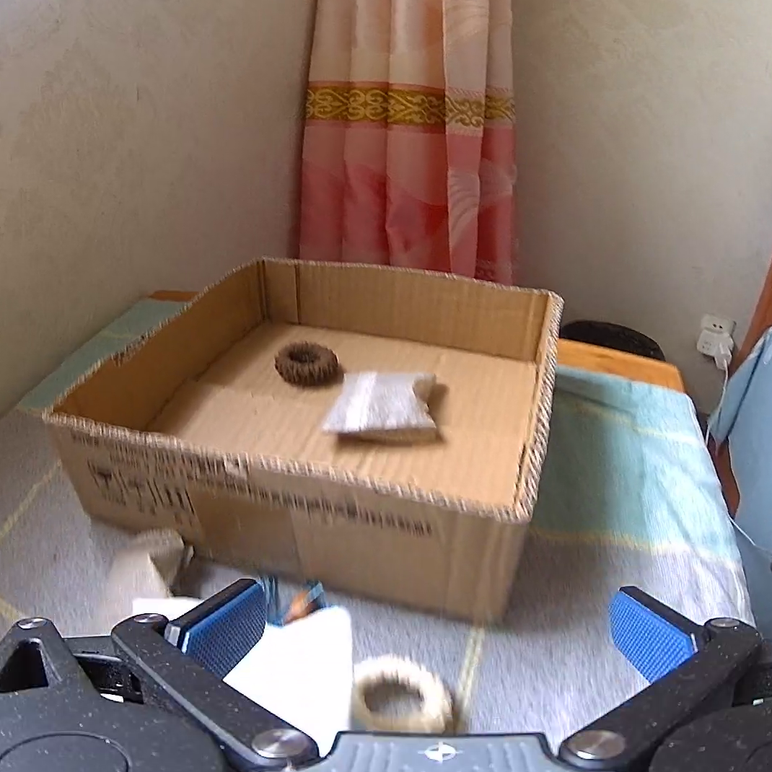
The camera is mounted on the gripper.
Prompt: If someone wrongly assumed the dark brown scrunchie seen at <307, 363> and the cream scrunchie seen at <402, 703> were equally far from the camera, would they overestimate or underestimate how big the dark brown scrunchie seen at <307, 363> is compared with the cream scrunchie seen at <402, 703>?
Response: Underestimate.

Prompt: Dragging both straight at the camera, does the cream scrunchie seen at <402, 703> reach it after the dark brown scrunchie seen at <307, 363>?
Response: No.

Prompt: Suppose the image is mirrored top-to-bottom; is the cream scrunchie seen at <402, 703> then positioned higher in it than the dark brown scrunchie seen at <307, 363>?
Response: Yes.

